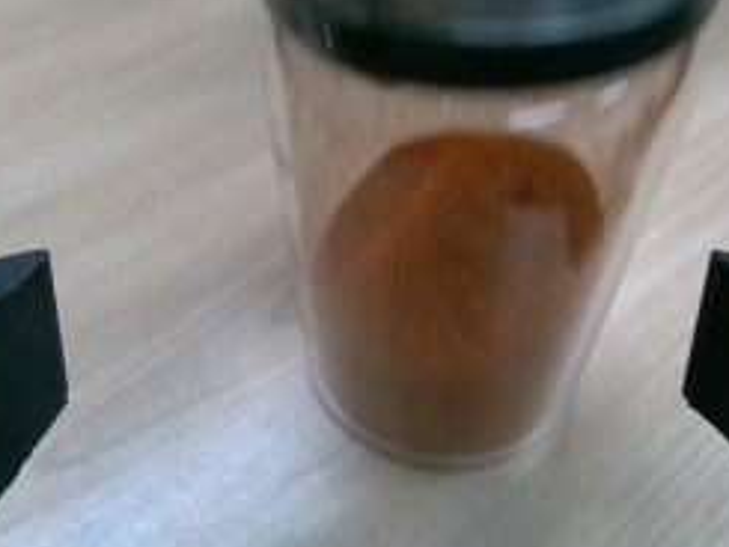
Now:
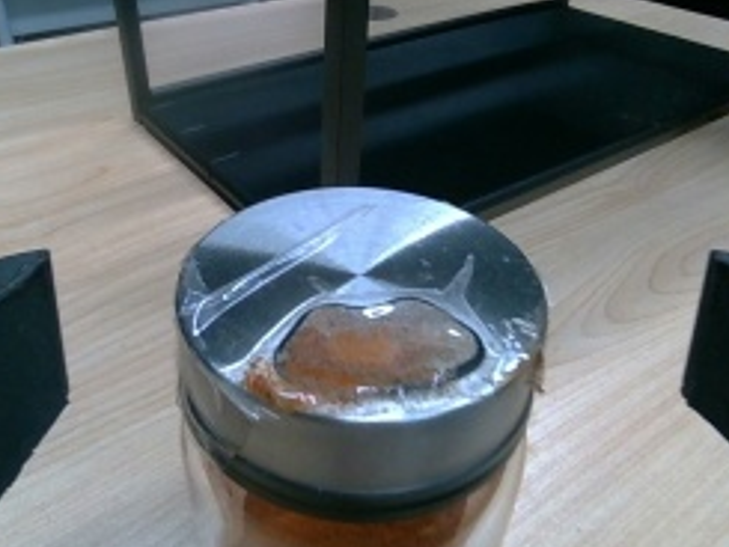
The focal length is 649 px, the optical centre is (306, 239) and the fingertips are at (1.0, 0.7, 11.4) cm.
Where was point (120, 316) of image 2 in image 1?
[156, 99]
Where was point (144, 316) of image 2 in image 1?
[183, 96]
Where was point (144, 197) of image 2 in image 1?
out of view
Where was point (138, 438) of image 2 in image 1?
[194, 205]
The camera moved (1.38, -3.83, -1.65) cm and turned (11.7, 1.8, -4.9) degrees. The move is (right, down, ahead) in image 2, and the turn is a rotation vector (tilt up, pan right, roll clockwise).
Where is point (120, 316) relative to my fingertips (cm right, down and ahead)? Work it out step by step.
In image 1: (156, 99)
Lens distortion: small
With the camera's turn undone = (156, 99) rotated by (-11.7, -1.8, 4.9) degrees = (145, 220)
Disparity in y = 220 - 316 = -96 px
Pixels from centre = 220 - 239 = -19 px
Depth = (focal length * move down - pixels from centre * move ahead) / disparity = (649 * (-3.83) - (-19) * (-1.65)) / (-96) = (-2485.67 - 31.35) / (-96) = -2517.02 / (-96) = 26.2 cm
Right of the camera = (x - centre x) * depth / focal length = (120 - 306) * 26.2 / 649 = -7.5 cm
Down from the camera = (y - centre y) * depth / focal length = (316 - 239) * 26.2 / 649 = 3.1 cm
From the fingertips = (right, down, depth) - fingertips = (-7.5, 3.1, 26.2) - (1.0, 0.7, 11.4) = (-8.5, 2.4, 14.8) cm
Between the fingers? no
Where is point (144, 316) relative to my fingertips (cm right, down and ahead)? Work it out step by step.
In image 1: (183, 96)
Lens distortion: small
With the camera's turn undone = (183, 96) rotated by (-11.7, -1.8, 4.9) degrees = (172, 220)
Disparity in y = 220 - 316 = -96 px
Pixels from centre = 220 - 239 = -19 px
Depth = (focal length * move down - pixels from centre * move ahead) / disparity = (649 * (-3.83) - (-19) * (-1.65)) / (-96) = (-2485.67 - 31.35) / (-96) = -2517.02 / (-96) = 26.2 cm
Right of the camera = (x - centre x) * depth / focal length = (144 - 306) * 26.2 / 649 = -6.5 cm
Down from the camera = (y - centre y) * depth / focal length = (316 - 239) * 26.2 / 649 = 3.1 cm
From the fingertips = (right, down, depth) - fingertips = (-6.5, 3.1, 26.2) - (1.0, 0.7, 11.4) = (-7.5, 2.4, 14.8) cm
Between the fingers? no
